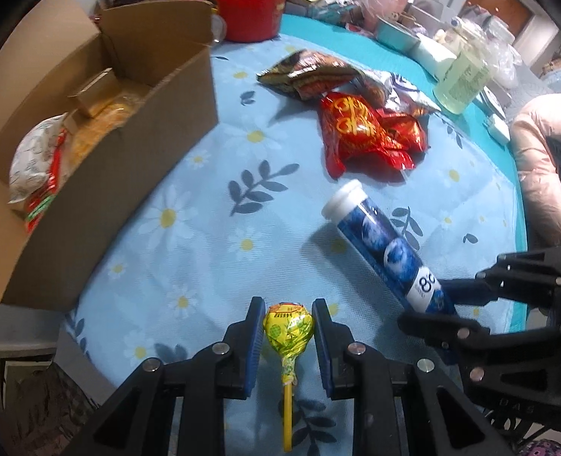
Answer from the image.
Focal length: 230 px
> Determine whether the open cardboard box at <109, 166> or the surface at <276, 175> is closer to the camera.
The open cardboard box at <109, 166>.
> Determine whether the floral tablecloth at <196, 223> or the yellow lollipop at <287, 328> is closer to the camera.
The yellow lollipop.
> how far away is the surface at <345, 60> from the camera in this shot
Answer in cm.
Around 26.0 centimeters.
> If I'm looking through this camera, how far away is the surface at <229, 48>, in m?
Around 0.254 meters.
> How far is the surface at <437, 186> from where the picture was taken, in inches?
Around 7.7 inches.
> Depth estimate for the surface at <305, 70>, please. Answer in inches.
Around 6.6 inches.
